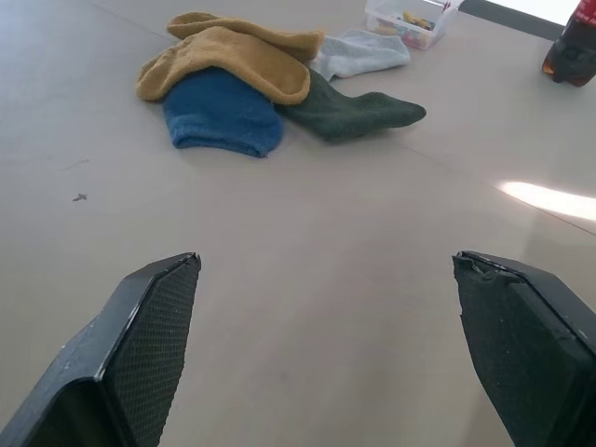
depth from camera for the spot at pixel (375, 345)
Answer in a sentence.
In camera coordinates, the spot at pixel (375, 345) has a depth of 20.0cm.
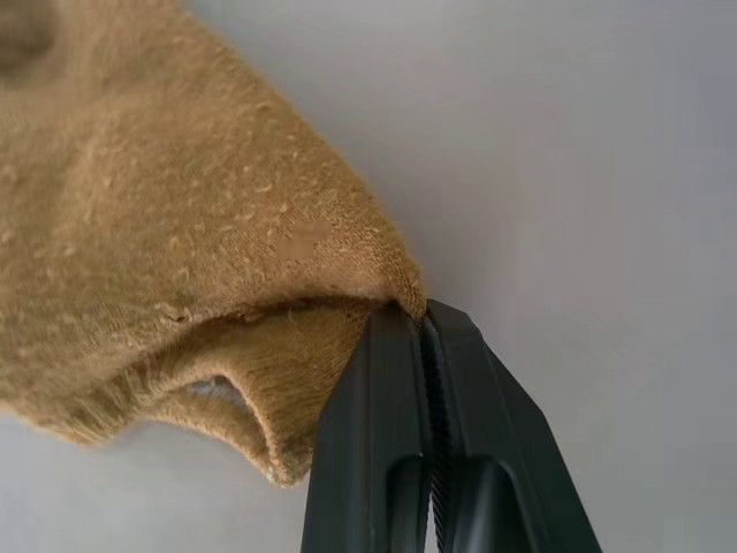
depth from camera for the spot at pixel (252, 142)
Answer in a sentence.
In camera coordinates, the spot at pixel (252, 142) has a depth of 8.8cm.
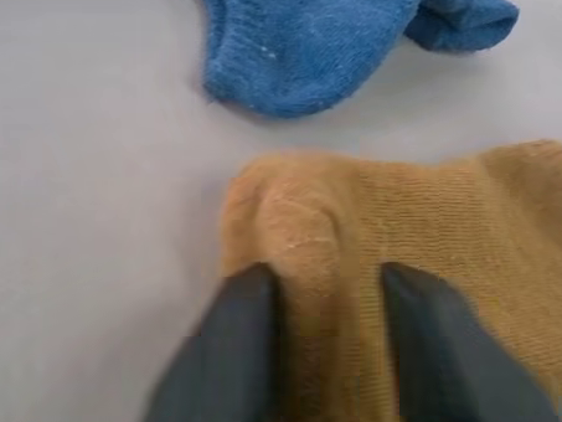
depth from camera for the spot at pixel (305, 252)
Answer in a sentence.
In camera coordinates, the spot at pixel (305, 252) has a depth of 8.9cm.
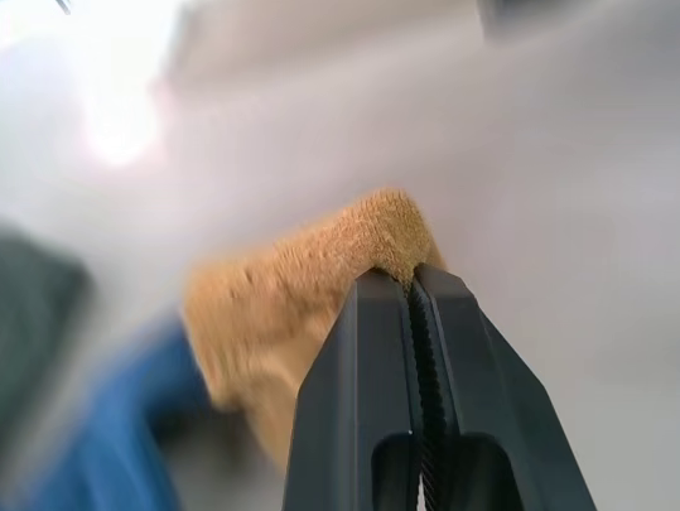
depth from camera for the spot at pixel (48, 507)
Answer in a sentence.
In camera coordinates, the spot at pixel (48, 507) has a depth of 16.9cm.
